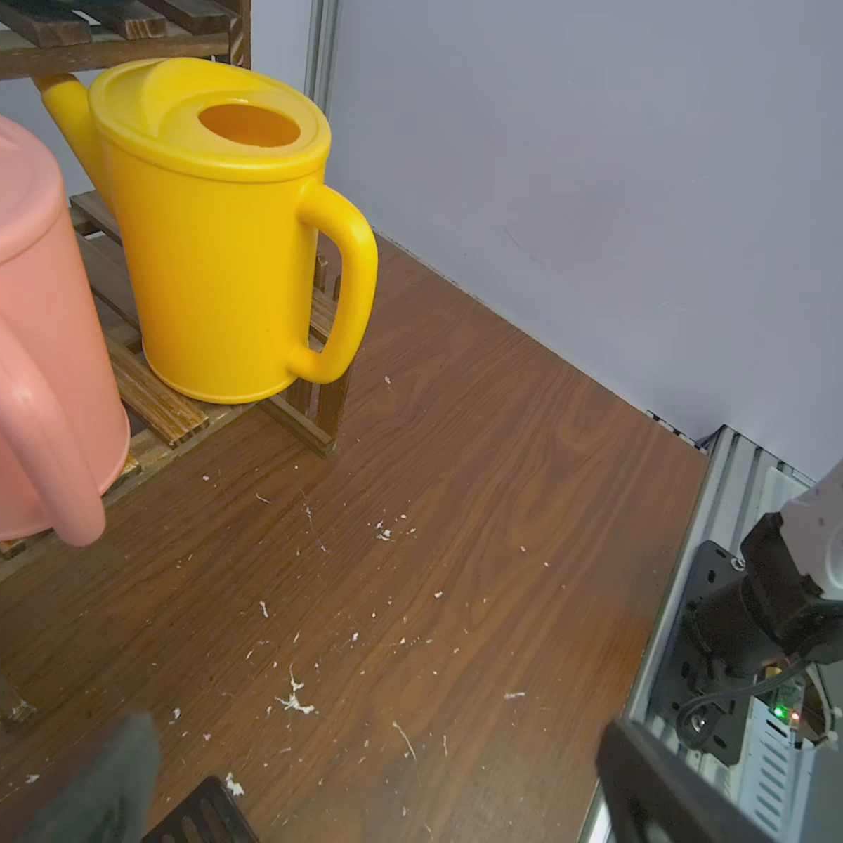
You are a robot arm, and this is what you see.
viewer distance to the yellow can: 19 centimeters.
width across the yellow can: 10 centimeters.
